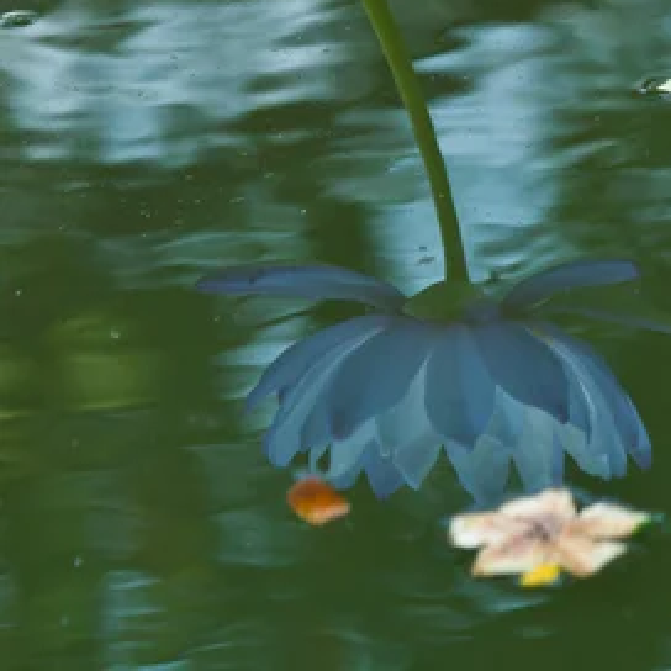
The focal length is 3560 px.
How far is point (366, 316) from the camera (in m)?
0.803
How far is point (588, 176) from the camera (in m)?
0.841
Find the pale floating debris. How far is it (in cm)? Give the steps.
Pixel: (546, 536)
Edges: (450, 541), (650, 519)
Size in the image = √((650 − 450)² + (541 − 519)²) = 201 px
Actual size ≈ 4.2 cm
Distance from the camera = focal length × actual size / size in the image = 3560 × 4.2 / 201 = 74.4 cm
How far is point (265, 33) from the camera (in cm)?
89.8
